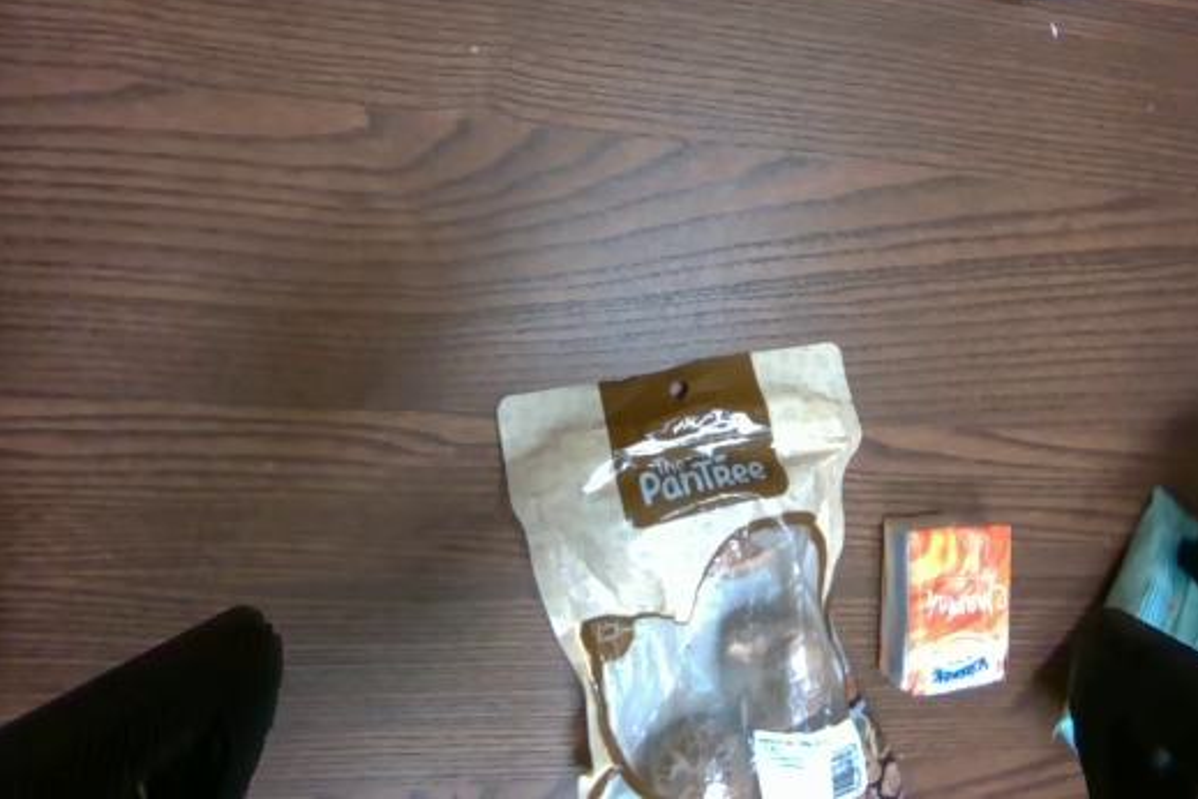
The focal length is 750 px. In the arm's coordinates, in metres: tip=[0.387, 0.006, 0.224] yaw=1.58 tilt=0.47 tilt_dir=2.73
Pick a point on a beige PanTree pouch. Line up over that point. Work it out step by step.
Beige PanTree pouch: pixel (672, 465)
Going straight down, the gripper lands at: (554, 450)
Error right in the image ~ 0.048 m
Error up in the image ~ -0.005 m
Image right, in the arm's axes = (cos(yaw), sin(yaw)) = (cos(1.58), sin(1.58)) = (-0.009, 1.000)
Image up, in the arm's axes = (-sin(yaw), cos(yaw)) = (-1.000, -0.009)
Move = error right * image right + error up * image up = 0.048 * (-0.009, 1.000) + (-0.005) * (-1.000, -0.009) = (0.005, 0.048) m
Goal = tip + move = (0.387, 0.006) + (0.005, 0.048) = (0.392, 0.054) m
Distance to move = sqrt(0.005**2 + 0.048**2) = 0.048 m
Already lined up (within 0.02 m)? 0.048 >= 0.02, so no
